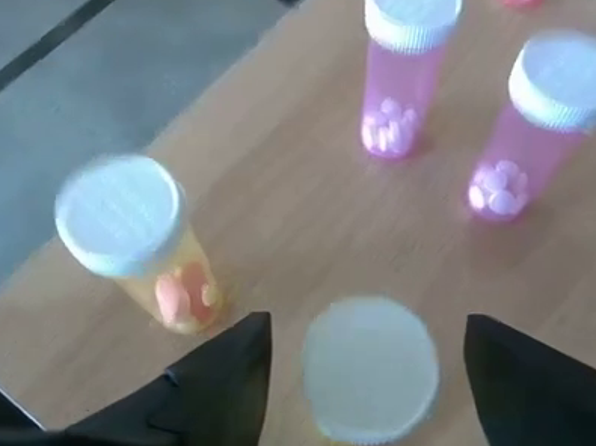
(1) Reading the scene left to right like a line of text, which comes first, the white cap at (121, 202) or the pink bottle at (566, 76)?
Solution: The white cap
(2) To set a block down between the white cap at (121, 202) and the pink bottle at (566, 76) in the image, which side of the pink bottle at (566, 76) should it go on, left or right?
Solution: Left
